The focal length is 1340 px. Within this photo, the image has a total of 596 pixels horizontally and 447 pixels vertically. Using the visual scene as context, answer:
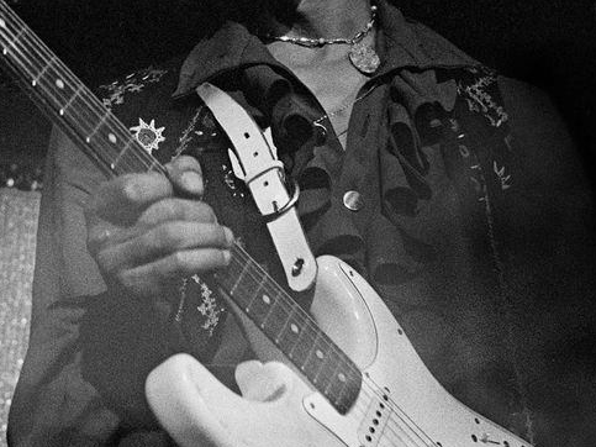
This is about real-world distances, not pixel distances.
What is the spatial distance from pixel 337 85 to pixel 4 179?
713mm

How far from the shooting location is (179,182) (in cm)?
125

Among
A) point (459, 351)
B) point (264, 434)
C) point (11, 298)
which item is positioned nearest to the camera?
point (264, 434)

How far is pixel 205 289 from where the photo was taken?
141 centimetres

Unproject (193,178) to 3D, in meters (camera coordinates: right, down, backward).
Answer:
(-0.10, -0.04, -1.26)

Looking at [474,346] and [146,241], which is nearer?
[146,241]

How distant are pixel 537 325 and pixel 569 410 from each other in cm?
10

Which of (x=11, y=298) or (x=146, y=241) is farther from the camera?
(x=11, y=298)

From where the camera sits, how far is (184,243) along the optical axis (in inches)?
48.1

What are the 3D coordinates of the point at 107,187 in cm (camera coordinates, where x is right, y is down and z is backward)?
(-18, -3, -123)

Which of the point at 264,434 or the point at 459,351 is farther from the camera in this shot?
the point at 459,351

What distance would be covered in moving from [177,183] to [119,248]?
0.27 feet

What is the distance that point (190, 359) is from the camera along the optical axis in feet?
3.89

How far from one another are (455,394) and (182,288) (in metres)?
0.33

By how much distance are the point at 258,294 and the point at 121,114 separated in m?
0.38

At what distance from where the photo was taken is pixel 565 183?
1704mm

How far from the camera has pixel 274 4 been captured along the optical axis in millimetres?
1778

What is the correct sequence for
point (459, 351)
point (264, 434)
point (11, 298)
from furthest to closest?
point (11, 298)
point (459, 351)
point (264, 434)

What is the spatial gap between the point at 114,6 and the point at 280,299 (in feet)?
3.05

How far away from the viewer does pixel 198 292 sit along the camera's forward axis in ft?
4.62

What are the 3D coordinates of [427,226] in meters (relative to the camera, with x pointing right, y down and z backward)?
(0.15, 0.00, -1.57)

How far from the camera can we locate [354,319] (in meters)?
1.35

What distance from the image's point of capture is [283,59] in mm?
1729
